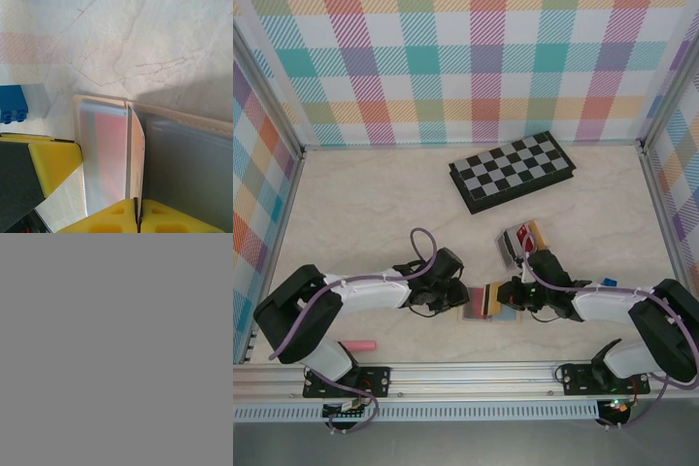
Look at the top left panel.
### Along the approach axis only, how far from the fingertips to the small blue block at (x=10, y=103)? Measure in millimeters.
I'd say 190mm.

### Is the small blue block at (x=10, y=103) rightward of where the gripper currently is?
no

